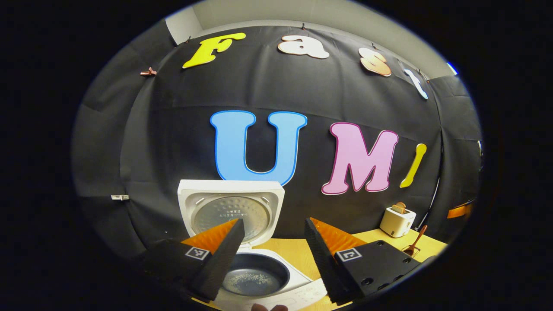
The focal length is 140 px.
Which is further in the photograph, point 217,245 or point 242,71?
point 242,71

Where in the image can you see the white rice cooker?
(255, 263)

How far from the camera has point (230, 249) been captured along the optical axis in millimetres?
92

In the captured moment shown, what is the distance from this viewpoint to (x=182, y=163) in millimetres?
470

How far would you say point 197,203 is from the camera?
0.242 m

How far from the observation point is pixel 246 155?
46.6 centimetres

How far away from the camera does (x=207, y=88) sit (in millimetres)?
434

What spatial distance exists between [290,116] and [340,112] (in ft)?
0.618

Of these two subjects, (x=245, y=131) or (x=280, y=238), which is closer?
(x=245, y=131)

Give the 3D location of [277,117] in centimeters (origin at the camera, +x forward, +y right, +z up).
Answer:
(44.5, 0.4, 15.8)

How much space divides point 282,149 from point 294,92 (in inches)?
9.44

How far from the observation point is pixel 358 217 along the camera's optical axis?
52.2cm

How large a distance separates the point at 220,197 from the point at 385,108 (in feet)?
2.256

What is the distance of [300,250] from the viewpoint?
50.4cm

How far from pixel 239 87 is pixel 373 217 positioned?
0.901 metres

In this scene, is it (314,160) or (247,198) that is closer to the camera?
(247,198)

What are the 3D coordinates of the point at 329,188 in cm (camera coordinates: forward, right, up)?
(48.2, 20.3, -12.8)

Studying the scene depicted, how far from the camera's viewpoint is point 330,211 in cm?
51.4
